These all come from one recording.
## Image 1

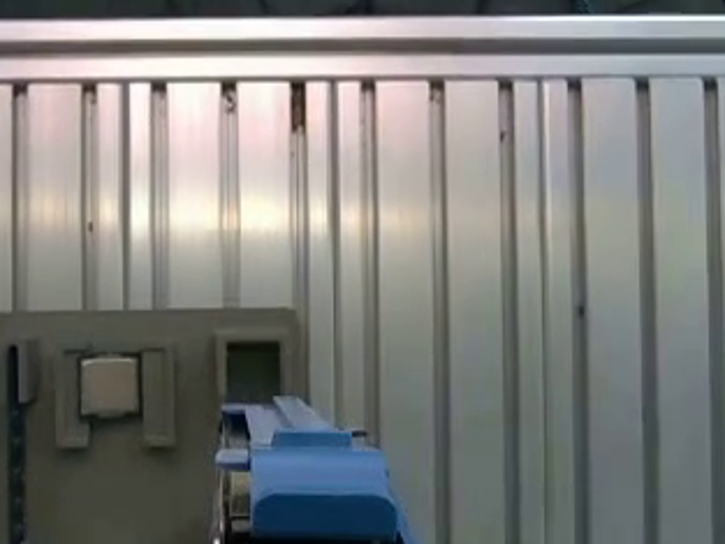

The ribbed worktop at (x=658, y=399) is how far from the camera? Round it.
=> 22 inches
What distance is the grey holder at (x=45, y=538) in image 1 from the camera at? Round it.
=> 19 inches
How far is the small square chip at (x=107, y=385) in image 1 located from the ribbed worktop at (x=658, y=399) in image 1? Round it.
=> 12 inches
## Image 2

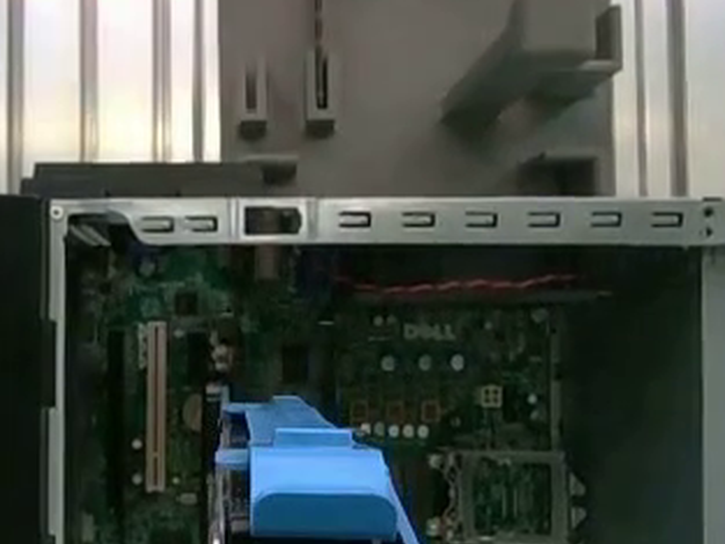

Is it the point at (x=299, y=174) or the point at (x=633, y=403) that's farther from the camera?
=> the point at (x=299, y=174)
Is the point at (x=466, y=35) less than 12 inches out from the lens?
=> no
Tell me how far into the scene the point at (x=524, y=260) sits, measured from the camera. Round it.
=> 14 inches
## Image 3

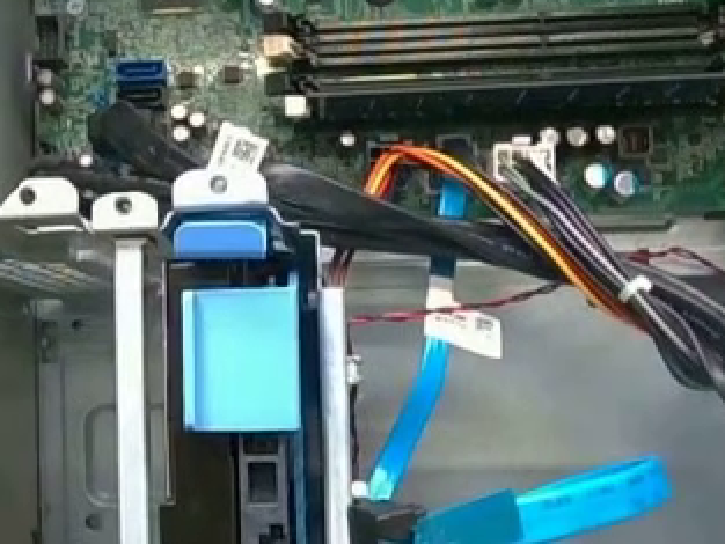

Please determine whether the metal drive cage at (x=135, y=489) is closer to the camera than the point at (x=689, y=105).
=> yes
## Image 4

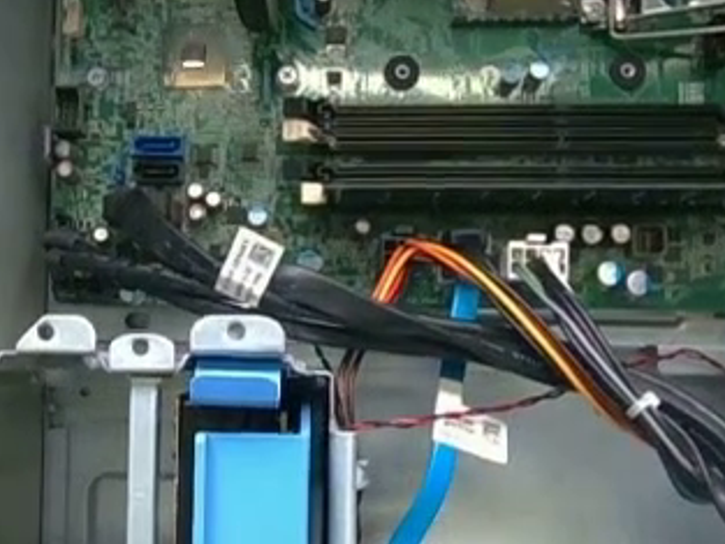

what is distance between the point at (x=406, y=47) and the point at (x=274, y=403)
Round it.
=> 7 inches
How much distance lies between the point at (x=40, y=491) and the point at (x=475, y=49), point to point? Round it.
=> 8 inches
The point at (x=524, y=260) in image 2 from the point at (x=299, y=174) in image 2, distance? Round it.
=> 7 inches
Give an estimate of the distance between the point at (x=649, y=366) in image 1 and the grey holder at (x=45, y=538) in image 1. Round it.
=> 14 inches
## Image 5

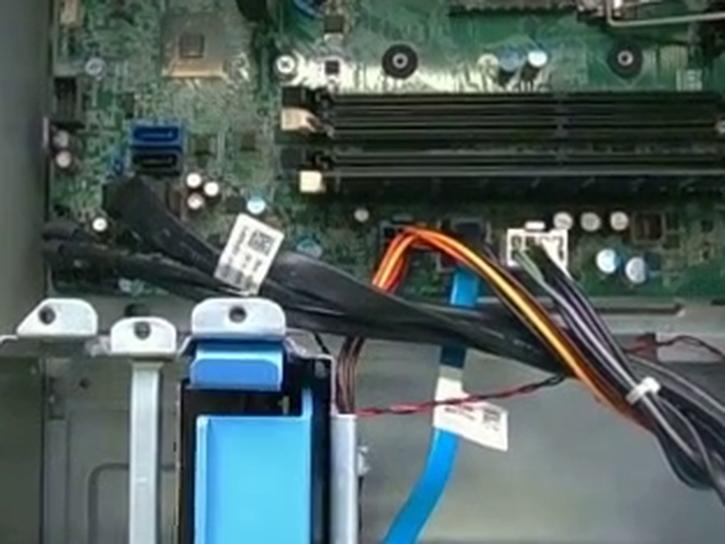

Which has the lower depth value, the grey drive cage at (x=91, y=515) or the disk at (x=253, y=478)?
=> the disk
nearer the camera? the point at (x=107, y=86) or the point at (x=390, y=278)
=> the point at (x=390, y=278)
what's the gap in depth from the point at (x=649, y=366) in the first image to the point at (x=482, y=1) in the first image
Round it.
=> 35 inches
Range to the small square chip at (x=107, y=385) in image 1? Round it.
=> 19 inches
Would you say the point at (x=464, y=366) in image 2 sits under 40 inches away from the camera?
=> yes
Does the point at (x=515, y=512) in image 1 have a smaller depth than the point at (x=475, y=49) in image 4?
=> no
